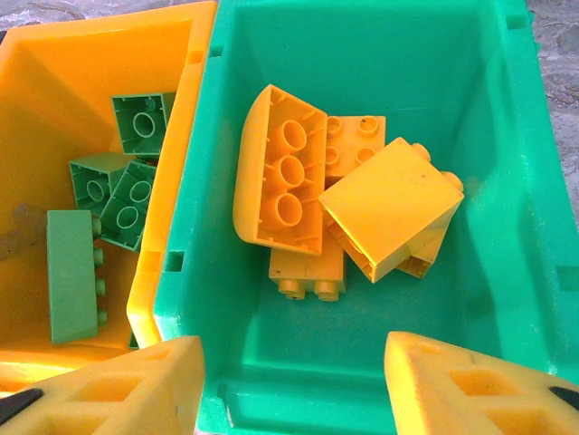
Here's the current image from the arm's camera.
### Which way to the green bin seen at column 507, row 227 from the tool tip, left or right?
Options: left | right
right

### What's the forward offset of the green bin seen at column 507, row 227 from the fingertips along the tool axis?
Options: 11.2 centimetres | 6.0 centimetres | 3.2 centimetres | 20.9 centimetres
3.2 centimetres

